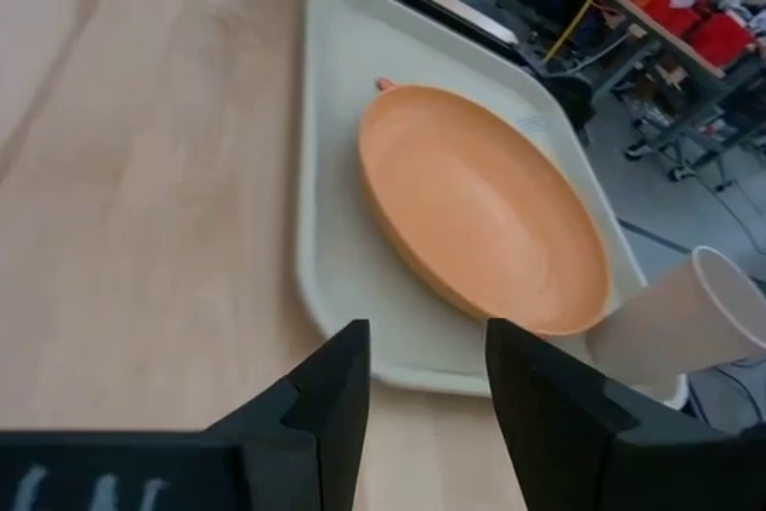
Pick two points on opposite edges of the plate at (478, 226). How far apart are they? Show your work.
True span ~ 22.3 cm
Edge pixels: (370, 104), (592, 326)
Span in pixels = sqrt((592 - 370)**2 + (326 - 104)**2) = 314 px
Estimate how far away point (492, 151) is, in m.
0.42
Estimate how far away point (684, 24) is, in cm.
218.9
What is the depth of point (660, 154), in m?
3.32
